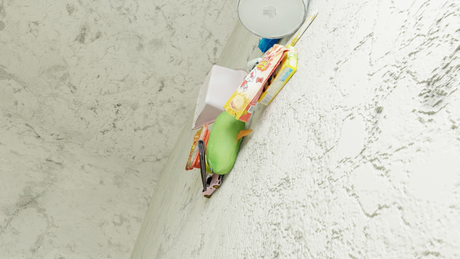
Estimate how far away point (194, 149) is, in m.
1.155
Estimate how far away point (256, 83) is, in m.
0.780
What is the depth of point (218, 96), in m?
1.176
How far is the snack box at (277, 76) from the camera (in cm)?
82.8
